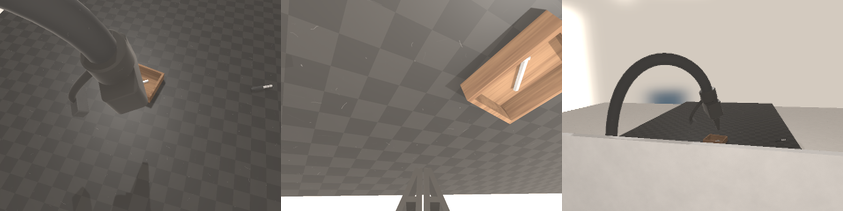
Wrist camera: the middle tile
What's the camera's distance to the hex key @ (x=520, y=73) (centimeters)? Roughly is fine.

Approximately 21 centimeters.

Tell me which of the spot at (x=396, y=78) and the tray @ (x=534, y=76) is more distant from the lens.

the tray @ (x=534, y=76)

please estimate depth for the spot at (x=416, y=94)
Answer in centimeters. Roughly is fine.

22 centimeters from the camera.

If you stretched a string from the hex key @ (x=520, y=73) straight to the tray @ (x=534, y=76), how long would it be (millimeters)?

It's about 30 millimeters.

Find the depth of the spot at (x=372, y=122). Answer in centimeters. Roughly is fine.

About 25 centimeters.

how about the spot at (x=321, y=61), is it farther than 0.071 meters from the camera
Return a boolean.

true

